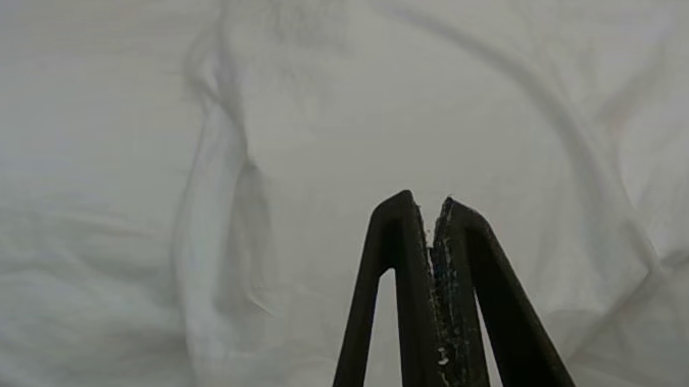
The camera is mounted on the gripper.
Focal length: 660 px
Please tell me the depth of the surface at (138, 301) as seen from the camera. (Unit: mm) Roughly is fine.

419 mm

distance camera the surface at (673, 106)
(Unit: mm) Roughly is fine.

403 mm

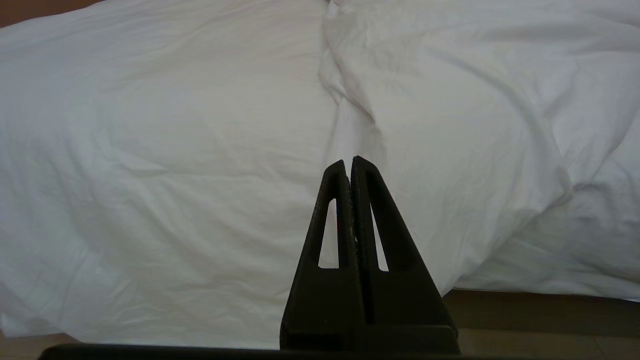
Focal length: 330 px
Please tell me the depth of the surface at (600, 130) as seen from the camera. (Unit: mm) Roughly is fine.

389 mm

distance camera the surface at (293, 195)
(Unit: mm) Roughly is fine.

416 mm

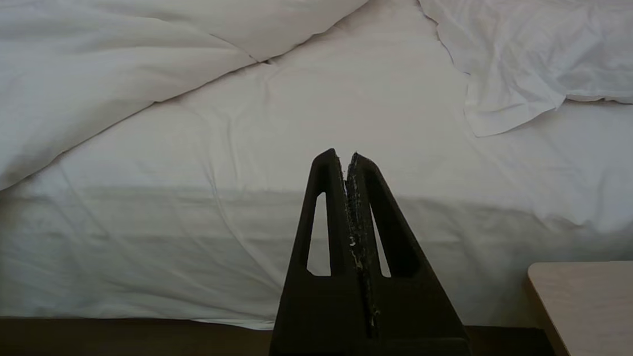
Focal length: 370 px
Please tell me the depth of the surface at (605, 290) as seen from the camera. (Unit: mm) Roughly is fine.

363 mm

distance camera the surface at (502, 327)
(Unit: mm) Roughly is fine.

491 mm

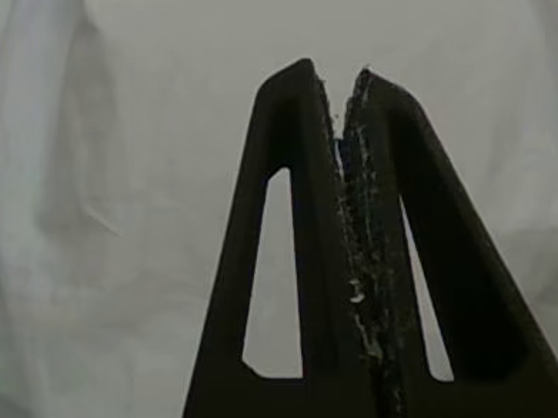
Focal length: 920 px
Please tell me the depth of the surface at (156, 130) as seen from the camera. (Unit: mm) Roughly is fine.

352 mm

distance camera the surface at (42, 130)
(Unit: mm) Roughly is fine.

387 mm

